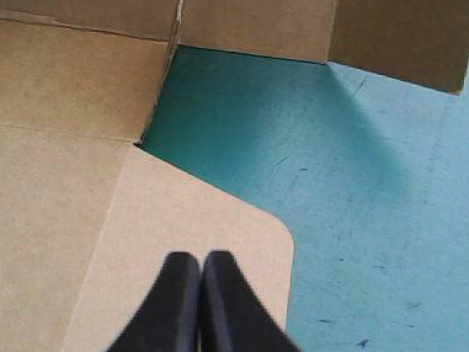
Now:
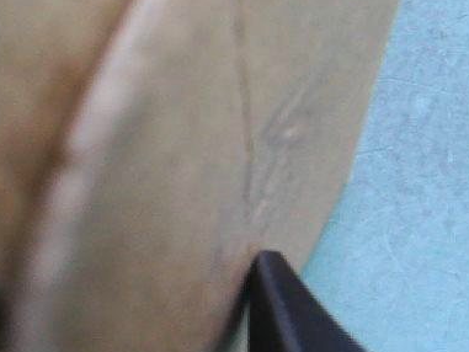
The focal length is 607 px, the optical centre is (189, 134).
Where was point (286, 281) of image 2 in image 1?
on the gripper
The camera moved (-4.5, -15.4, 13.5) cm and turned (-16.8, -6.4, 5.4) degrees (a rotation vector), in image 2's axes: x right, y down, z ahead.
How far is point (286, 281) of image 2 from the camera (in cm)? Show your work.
In image 1: it moves with the camera, so can't triangulate
Depth: about 10.4 cm
